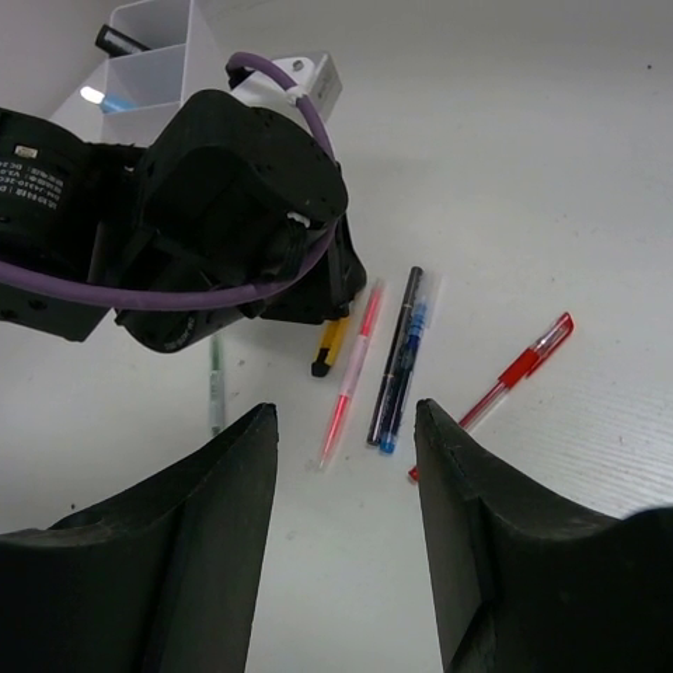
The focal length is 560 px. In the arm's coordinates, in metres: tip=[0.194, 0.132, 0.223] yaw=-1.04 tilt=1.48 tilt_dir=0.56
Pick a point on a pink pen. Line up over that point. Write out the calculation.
Pink pen: at (361, 344)
Where the gripper would land: (466, 570)
Gap right in the image ≈ -0.058 m
Gap up in the image ≈ 0.159 m
Image right, in the arm's axes = (cos(yaw), sin(yaw)) = (cos(-1.04), sin(-1.04)) = (0.506, -0.862)
Image up, in the arm's axes = (-sin(yaw), cos(yaw)) = (0.862, 0.506)
Move = gap right * image right + gap up * image up = -0.058 * (0.506, -0.862) + 0.159 * (0.862, 0.506) = (0.108, 0.130) m
Target = tip + move = (0.194, 0.132) + (0.108, 0.130) = (0.302, 0.262) m
Length of the move = sqrt(0.108^2 + 0.130^2) = 0.169 m
Lined up before the move (within 0.02 m)? 0.169 >= 0.02, so no
